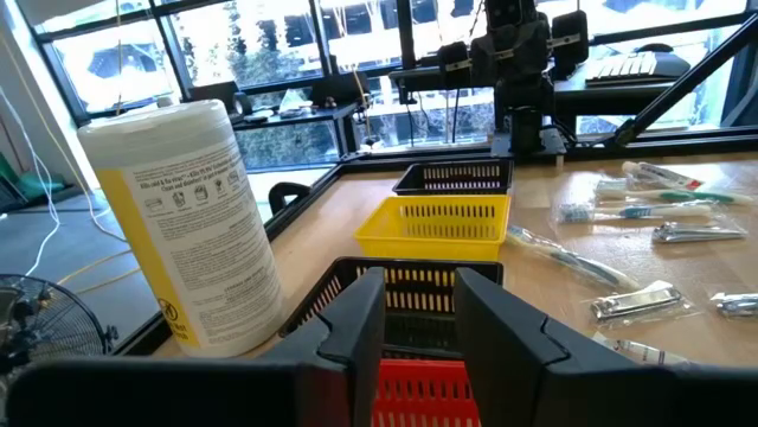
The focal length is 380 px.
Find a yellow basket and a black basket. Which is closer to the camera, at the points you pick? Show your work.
Yellow basket: at (428, 227), depth ≈ 47.5 cm
Black basket: at (477, 177), depth ≈ 57.8 cm
Depths: 47.5 < 57.8
Closer: yellow basket
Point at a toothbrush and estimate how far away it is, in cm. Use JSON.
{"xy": [593, 268], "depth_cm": 37.0}
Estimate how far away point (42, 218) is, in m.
3.777
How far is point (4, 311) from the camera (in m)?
1.319
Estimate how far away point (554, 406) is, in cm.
5.4
